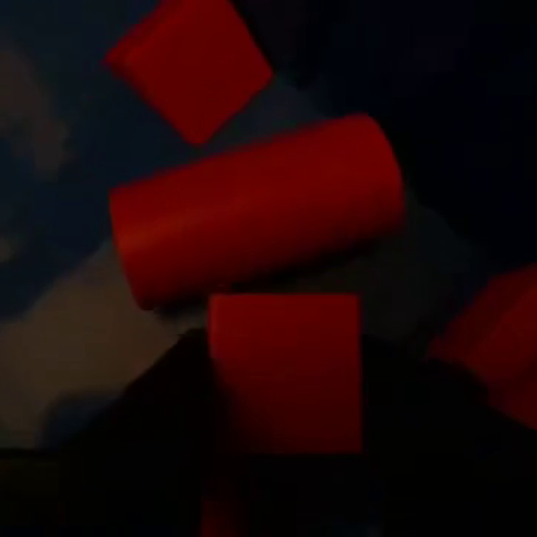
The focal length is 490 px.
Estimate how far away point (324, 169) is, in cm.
10.7
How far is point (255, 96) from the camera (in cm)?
13.9
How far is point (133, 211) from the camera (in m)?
0.107
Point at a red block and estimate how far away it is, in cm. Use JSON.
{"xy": [282, 336], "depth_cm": 9.1}
